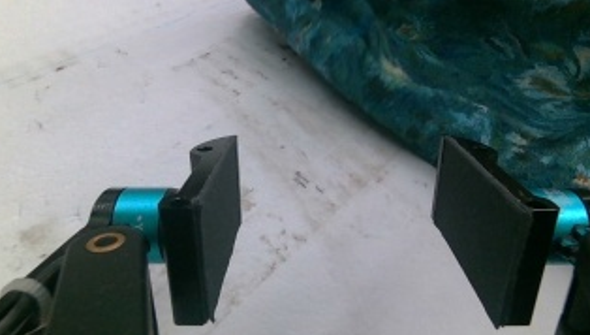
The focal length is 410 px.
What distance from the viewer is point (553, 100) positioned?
0.217 m

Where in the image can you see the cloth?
[515,70]

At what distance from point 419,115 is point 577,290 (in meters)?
0.141

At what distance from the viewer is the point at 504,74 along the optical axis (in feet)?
0.757

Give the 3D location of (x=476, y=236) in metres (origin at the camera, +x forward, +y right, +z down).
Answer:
(0.089, 0.040, 0.015)

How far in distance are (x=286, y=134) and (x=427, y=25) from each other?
0.399ft

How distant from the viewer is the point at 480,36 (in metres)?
0.245

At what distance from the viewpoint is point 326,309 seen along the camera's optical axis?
146 mm

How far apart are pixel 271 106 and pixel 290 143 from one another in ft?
0.095

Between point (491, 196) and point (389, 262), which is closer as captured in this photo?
point (491, 196)

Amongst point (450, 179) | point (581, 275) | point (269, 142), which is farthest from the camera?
point (269, 142)

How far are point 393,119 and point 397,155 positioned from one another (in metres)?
0.019

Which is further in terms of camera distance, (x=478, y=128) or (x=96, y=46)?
(x=96, y=46)

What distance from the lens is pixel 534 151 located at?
7.54 inches

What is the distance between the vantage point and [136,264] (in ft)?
0.214

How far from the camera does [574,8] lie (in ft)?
0.762

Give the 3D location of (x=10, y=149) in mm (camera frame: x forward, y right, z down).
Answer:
(171, -119, -8)

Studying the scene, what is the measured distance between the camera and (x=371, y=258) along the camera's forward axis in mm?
164
